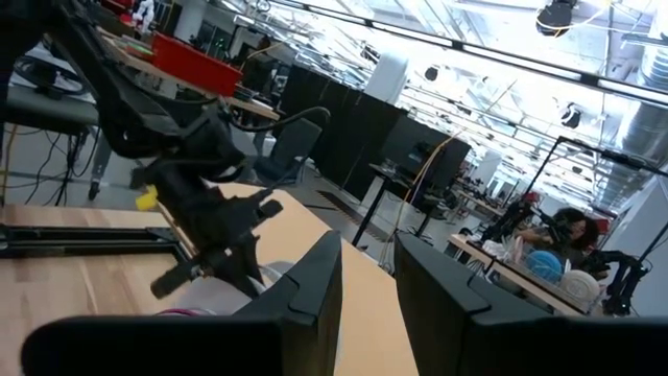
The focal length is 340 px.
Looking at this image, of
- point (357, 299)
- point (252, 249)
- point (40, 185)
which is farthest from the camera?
point (40, 185)

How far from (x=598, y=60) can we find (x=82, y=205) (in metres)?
4.783

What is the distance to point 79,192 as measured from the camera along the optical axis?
88.40 inches

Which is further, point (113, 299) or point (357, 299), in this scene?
point (357, 299)

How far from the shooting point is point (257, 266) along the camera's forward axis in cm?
43.7

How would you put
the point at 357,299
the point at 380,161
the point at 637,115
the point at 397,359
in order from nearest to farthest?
the point at 397,359 → the point at 357,299 → the point at 380,161 → the point at 637,115

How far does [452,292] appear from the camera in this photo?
0.066 m

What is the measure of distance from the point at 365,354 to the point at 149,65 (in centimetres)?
222.2

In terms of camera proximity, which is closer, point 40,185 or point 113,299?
point 113,299

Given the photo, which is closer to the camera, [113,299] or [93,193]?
[113,299]

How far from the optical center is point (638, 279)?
2113 mm

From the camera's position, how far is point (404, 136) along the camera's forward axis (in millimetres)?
2989

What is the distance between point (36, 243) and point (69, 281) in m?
0.102

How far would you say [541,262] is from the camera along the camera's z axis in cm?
206.2

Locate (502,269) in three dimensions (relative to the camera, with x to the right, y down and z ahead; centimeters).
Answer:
(107.3, 52.2, 219.4)

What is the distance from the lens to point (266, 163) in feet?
11.296

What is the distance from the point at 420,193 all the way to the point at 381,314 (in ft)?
5.836

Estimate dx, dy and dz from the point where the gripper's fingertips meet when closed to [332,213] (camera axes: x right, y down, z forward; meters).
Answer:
(-0.089, 0.285, 4.264)

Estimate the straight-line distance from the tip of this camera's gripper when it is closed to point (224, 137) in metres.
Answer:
0.325

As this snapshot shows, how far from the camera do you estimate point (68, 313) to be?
51.7 cm

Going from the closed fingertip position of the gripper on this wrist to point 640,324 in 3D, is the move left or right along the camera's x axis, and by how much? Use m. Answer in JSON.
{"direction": "right", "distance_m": 0.022}

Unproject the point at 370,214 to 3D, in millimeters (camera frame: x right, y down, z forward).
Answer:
(296, 230, 3173)

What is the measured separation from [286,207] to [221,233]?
42.94 inches

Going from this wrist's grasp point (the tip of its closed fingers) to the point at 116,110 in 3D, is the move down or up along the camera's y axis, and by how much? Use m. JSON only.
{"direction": "up", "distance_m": 0.113}

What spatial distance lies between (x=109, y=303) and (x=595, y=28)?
4.082m

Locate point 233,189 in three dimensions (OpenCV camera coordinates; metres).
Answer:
(-0.435, -0.002, 1.391)

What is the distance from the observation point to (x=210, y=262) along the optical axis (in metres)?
0.389
